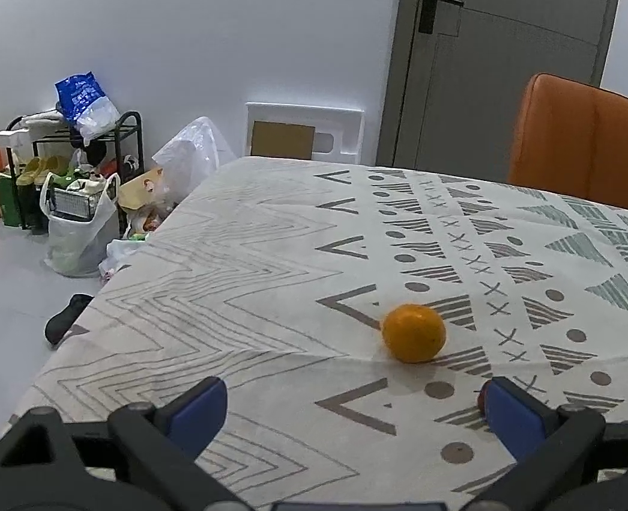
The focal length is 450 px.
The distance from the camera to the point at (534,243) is 1.4 ft.
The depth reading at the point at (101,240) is 5.0 ft.
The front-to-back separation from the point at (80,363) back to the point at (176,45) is 4.4 ft.
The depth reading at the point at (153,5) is 4.9 ft.
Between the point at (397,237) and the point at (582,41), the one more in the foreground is the point at (397,237).
